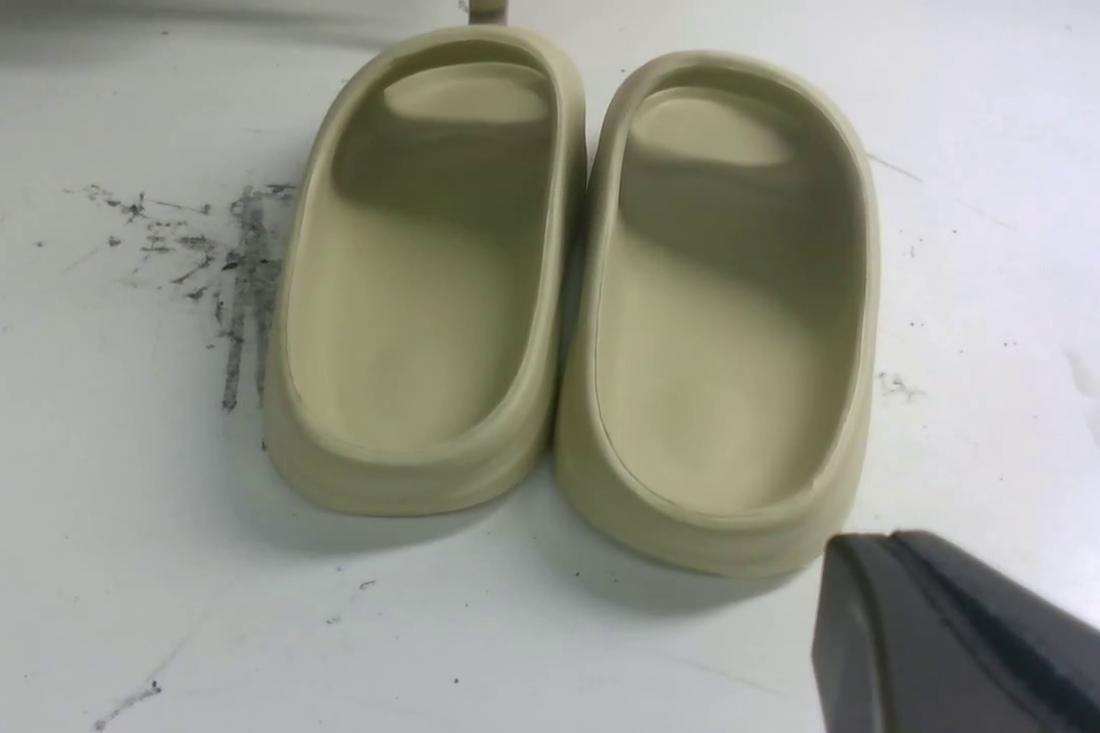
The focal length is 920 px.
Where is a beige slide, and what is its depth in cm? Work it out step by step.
Position in the image: (712, 435)
Endpoints: (582, 294), (873, 335)
Size in pixels = √((873 - 582)² + (335 - 294)²) = 294 px
Physical size ≈ 8.9 cm
Depth = focal length · physical size / size in pixels = 920 · 8.9 / 294 = 27.9 cm
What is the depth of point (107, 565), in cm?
25.6
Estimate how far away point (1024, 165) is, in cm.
42.9
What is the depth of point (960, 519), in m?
0.276
